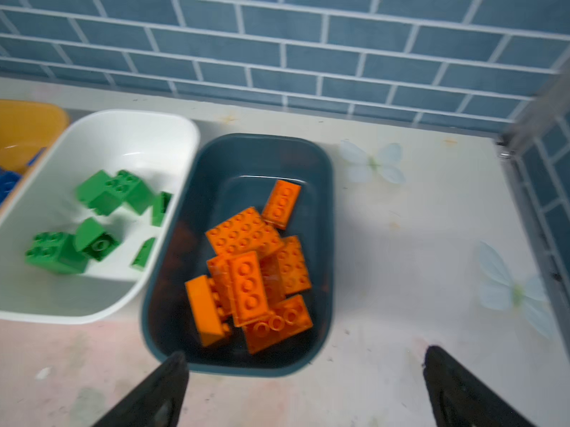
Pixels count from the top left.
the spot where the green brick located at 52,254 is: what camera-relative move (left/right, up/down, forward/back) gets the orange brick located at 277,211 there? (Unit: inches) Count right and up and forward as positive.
(-9.0, -1.7, -2.7)

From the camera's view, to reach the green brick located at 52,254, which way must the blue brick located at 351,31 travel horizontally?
left

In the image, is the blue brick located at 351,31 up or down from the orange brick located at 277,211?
up

